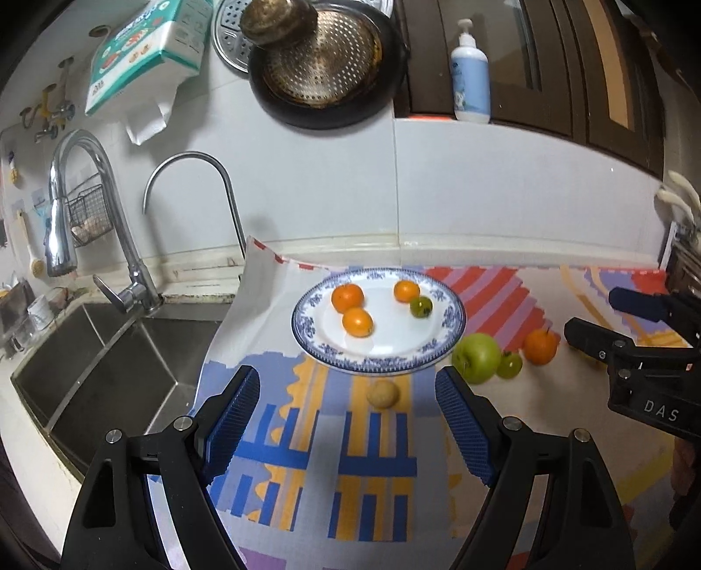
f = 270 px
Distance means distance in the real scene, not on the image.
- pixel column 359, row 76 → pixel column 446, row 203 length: 23cm
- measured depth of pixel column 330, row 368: 28cm
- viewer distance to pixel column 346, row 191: 39cm
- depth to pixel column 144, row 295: 43cm
